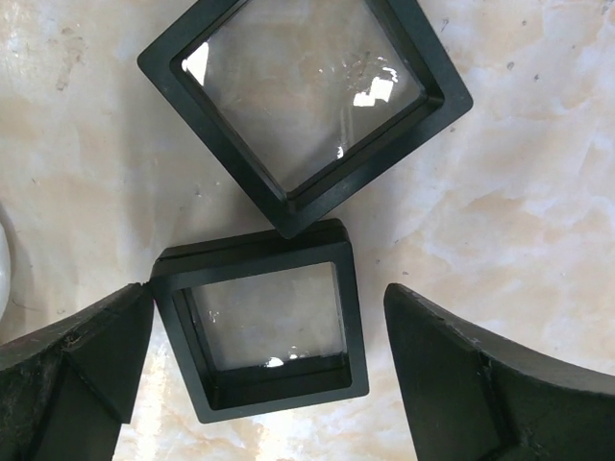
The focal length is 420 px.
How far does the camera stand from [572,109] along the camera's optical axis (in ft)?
0.484

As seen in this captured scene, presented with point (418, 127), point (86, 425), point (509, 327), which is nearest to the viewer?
point (86, 425)

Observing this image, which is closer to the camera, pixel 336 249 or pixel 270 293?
pixel 336 249

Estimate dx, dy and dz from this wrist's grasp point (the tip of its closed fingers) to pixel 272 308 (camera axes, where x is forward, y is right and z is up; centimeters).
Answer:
(2.1, 0.1, -1.1)

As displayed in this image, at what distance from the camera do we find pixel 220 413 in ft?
0.552

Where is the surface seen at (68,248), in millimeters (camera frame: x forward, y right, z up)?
(151, -91, -7)

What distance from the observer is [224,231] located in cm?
15.4

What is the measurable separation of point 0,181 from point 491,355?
0.527 feet

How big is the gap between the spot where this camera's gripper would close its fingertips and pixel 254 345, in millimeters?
40

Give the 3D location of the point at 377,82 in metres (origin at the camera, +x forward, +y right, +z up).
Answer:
(0.137, 0.022, 0.048)

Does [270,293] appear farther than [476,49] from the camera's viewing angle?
Yes

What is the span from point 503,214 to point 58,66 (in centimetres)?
16.3

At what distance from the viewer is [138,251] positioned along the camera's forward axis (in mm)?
154

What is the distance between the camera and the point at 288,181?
148mm

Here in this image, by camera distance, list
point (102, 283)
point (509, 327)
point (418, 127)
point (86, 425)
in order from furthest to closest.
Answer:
point (509, 327)
point (102, 283)
point (418, 127)
point (86, 425)

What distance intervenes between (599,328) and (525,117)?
0.104 metres

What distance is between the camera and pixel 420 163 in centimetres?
15.0

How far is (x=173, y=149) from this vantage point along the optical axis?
0.140 m

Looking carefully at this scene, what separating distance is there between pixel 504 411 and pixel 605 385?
1.6 centimetres

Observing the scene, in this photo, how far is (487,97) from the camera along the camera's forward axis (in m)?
0.143

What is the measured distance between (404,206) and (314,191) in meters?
0.040

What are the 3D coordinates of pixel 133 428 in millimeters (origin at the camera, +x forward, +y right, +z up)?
(190, -83, -95)

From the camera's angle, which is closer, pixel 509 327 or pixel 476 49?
pixel 476 49

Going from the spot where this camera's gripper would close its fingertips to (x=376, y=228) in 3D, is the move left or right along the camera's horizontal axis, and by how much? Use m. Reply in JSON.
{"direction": "right", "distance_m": 0.041}

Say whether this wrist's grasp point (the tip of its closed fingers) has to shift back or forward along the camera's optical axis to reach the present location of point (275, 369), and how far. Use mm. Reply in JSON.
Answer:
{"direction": "forward", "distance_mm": 32}

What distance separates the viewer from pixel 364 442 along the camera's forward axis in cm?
20.5

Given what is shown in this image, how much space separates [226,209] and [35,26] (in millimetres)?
83
